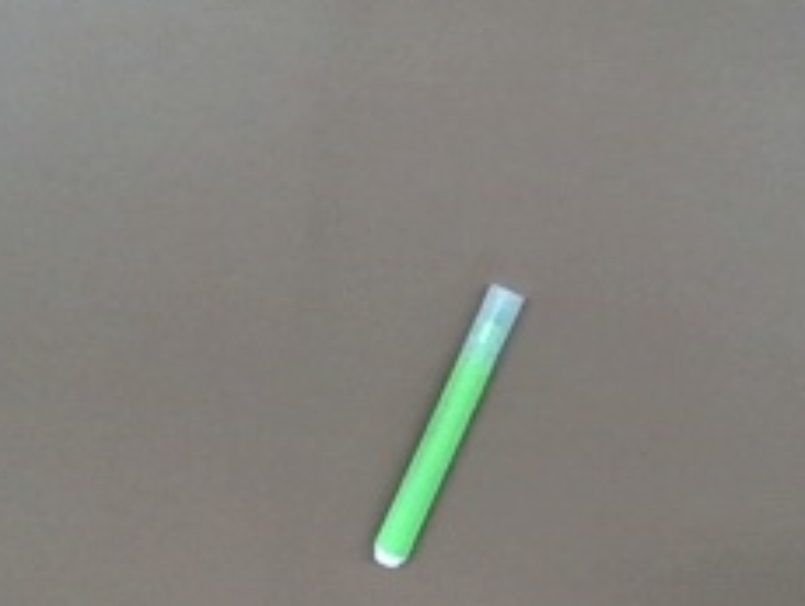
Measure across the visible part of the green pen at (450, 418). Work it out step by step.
Actual size ≈ 13.3 cm
Opposite edges: (383, 566), (509, 292)
Size in the image = √((509 - 383)² + (566 - 292)²) = 302 px
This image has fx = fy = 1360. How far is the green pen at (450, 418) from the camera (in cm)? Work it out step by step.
Depth = focal length · actual size / size in the image = 1360 · 13.3 / 302 = 59.9 cm
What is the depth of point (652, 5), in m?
0.575
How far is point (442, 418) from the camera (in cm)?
59.0
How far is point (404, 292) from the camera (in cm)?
59.3
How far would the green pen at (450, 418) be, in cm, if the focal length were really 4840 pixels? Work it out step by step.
Depth = focal length · actual size / size in the image = 4840 · 13.3 / 302 = 213.2 cm
